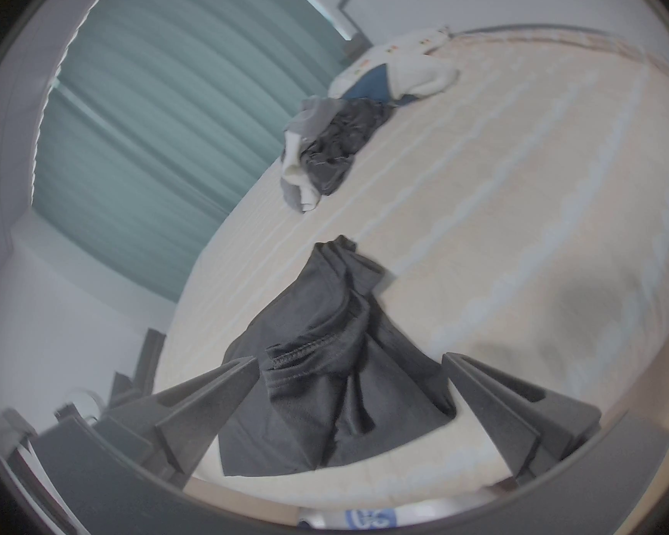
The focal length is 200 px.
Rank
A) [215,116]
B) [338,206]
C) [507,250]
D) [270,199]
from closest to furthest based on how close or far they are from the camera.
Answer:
[507,250], [338,206], [270,199], [215,116]

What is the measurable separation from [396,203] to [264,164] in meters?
1.58

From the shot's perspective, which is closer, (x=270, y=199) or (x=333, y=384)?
(x=333, y=384)

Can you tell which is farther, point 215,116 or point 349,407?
point 215,116

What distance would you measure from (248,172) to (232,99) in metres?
0.58

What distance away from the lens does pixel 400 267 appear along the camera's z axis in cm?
18.1

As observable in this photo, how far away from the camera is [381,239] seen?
0.704 ft

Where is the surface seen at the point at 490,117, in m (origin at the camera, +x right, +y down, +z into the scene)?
(0.198, -0.191, 0.171)

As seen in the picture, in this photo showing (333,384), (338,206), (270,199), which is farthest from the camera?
(270,199)

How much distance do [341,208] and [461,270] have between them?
0.21 meters

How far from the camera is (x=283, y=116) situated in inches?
48.75

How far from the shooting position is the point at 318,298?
0.708 feet

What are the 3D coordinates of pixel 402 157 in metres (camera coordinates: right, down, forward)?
(0.098, -0.160, 0.258)

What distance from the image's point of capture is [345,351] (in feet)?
0.51

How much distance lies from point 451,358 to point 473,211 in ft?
0.44

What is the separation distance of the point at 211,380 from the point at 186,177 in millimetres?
1920

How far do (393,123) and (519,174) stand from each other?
29.4 cm

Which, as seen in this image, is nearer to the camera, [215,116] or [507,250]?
[507,250]

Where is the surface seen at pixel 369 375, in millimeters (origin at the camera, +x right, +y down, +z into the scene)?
(26, 83, 141)

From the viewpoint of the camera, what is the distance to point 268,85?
106.0 cm

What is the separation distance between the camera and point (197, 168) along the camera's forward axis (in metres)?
1.33

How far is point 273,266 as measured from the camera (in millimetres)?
366

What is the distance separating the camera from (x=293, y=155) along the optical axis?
1.077 ft
